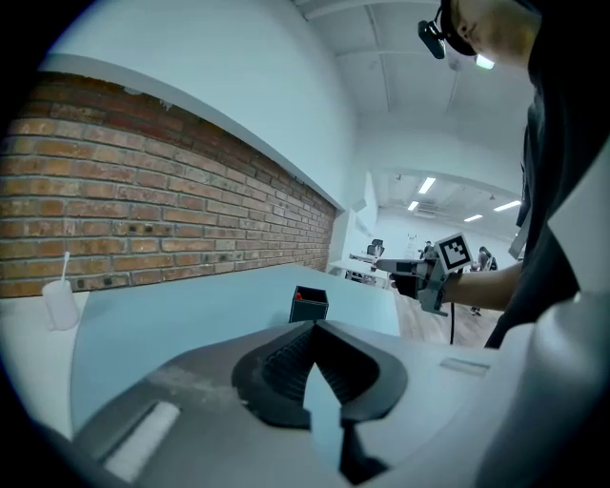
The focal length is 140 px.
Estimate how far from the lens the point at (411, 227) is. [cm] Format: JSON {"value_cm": 416.9}
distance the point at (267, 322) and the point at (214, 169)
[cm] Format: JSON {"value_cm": 62.7}
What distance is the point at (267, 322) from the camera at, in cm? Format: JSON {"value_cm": 37.0}
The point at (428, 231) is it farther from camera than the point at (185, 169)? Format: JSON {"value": true}
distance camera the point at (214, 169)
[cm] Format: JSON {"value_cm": 51.0}
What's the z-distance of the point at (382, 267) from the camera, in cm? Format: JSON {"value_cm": 27.8}
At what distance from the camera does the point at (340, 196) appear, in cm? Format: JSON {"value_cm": 145.3}
